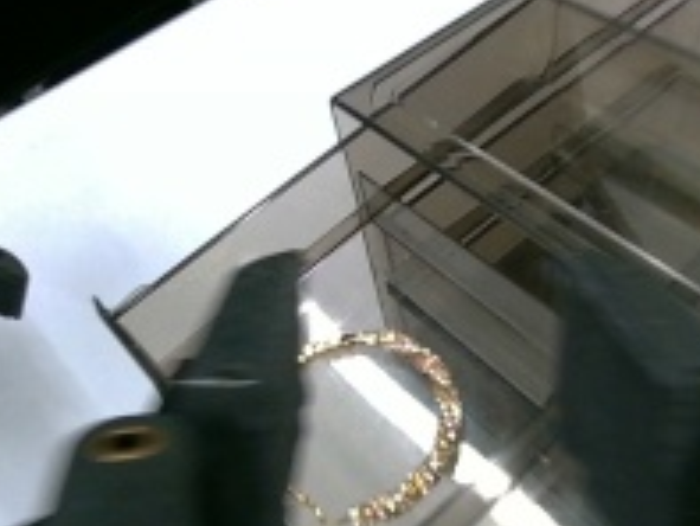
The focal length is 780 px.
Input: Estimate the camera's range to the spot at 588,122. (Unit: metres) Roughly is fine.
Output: 0.23 m
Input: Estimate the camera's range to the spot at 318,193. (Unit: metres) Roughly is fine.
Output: 0.18 m
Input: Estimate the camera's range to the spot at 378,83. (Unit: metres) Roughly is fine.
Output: 0.18 m
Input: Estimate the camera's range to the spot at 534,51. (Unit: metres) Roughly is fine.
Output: 0.20 m
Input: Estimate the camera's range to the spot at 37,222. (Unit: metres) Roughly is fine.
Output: 0.33 m
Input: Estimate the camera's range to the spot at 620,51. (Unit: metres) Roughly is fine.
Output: 0.20 m
